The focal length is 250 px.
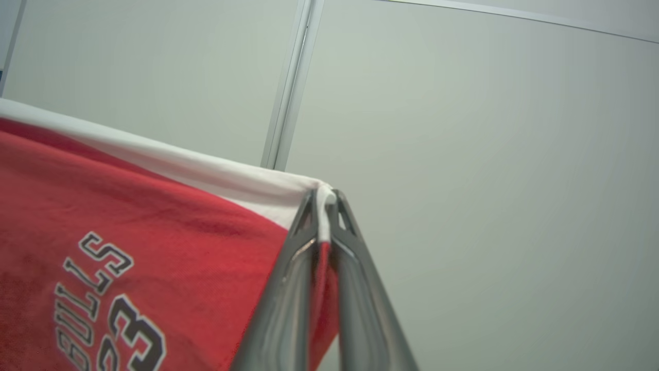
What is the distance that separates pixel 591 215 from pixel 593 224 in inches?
0.96

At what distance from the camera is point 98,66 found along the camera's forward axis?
0.706 metres

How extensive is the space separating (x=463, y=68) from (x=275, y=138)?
502 millimetres

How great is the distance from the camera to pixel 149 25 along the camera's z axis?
69.3 centimetres

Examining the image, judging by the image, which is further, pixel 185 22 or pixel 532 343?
pixel 185 22

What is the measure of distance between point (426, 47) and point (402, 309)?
25.99 inches

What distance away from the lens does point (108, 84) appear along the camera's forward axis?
702mm

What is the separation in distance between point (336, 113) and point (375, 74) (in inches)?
5.32

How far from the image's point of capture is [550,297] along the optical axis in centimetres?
57.9

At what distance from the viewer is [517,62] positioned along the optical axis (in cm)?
59.1

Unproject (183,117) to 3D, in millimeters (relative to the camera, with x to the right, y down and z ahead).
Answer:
(-395, -175, 682)

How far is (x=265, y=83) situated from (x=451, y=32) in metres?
0.487

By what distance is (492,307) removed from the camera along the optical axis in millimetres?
596

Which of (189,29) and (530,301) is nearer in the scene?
(530,301)

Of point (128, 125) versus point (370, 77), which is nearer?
point (370, 77)

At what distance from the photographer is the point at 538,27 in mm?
585

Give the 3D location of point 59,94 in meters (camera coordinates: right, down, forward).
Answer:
(-0.808, -0.263, 0.717)

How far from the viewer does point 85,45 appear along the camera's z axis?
71.0 centimetres

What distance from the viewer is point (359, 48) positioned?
2.095ft

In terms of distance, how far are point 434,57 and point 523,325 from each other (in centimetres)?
69.6

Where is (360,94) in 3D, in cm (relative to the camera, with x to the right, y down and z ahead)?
(8.4, -22.2, 63.7)
